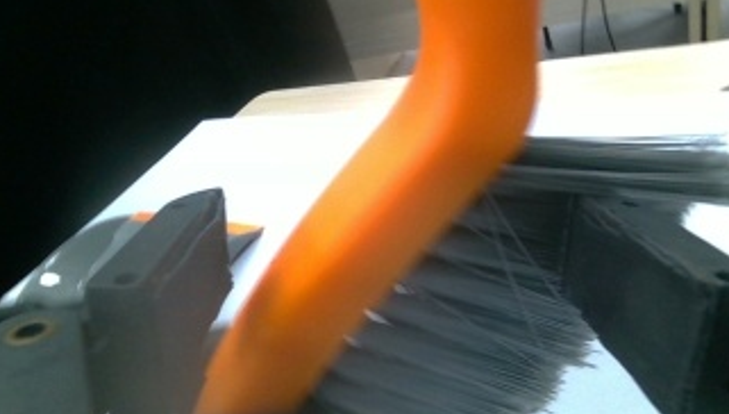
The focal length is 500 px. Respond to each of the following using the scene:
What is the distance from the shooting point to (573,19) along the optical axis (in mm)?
1325

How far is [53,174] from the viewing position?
114.1 cm

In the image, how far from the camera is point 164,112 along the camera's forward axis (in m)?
1.338

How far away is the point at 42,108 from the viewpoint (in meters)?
1.109

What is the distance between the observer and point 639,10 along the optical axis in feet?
4.141

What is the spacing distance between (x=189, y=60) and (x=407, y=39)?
2.295ft

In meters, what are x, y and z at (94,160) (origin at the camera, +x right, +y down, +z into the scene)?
(-0.673, -0.116, 1.203)

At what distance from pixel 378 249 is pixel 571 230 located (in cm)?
4.1

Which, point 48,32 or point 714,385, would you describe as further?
point 48,32

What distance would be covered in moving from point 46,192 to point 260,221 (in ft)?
3.289

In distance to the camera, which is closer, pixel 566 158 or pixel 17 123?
pixel 566 158

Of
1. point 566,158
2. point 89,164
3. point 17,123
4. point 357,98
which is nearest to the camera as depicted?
point 566,158

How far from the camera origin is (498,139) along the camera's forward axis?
0.270 feet

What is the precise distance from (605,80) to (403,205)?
370 mm

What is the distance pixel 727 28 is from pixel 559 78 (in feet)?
3.878

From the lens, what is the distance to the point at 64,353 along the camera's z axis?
0.062 metres

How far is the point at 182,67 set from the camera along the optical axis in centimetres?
137.0

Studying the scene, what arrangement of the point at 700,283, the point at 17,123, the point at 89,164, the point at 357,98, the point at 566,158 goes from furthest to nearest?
the point at 89,164 → the point at 17,123 → the point at 357,98 → the point at 566,158 → the point at 700,283

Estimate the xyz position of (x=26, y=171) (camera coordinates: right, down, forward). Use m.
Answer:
(-0.775, -0.081, 1.100)

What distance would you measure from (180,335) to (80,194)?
4.250 ft

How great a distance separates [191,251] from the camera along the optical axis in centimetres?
8.5

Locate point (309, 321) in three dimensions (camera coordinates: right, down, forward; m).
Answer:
(-0.010, 0.020, 0.089)

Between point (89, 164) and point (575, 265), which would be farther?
point (89, 164)
